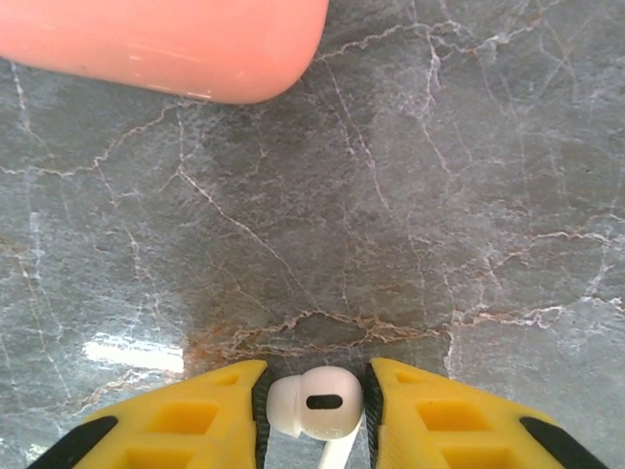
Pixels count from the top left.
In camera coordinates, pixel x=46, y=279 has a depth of eight centimetres.
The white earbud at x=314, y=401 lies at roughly eight centimetres from the camera.
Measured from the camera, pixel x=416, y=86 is eight centimetres away.
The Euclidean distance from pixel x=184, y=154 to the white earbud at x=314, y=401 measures six centimetres.
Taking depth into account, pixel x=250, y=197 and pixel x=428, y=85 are four centimetres apart.
